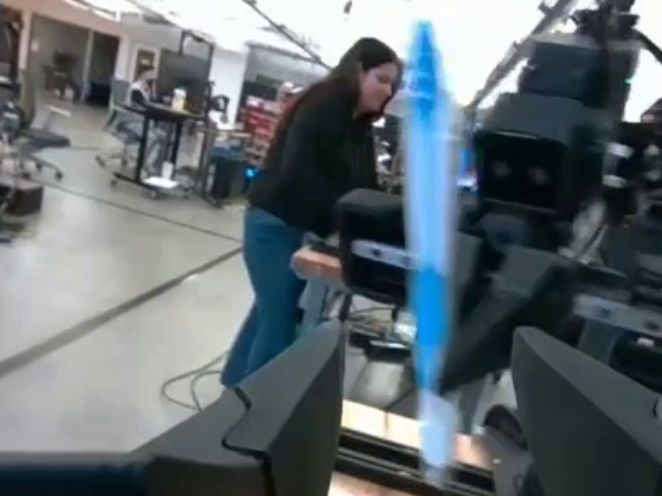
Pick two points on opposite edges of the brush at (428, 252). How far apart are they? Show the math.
True size ≈ 1.5 cm
Endpoints: (407, 252), (453, 252)
Apparent size = 453 − 407 = 46 px
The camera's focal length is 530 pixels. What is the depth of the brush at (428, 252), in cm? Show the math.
Depth = focal length × true size / apparent size = 530 × 1.5 / 46 = 17.3 cm
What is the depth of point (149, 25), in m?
5.32
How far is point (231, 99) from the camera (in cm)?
544.7
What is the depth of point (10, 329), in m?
2.50
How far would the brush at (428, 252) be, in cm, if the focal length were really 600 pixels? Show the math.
Depth = focal length × true size / apparent size = 600 × 1.5 / 46 = 19.6 cm
